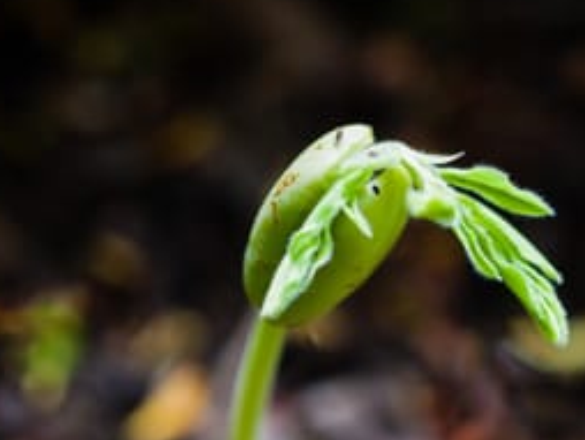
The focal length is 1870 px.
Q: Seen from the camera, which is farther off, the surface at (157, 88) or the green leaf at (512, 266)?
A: surface at (157, 88)
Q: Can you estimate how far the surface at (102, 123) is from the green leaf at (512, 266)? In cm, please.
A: 13.7
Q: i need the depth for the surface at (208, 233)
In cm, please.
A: 30.7
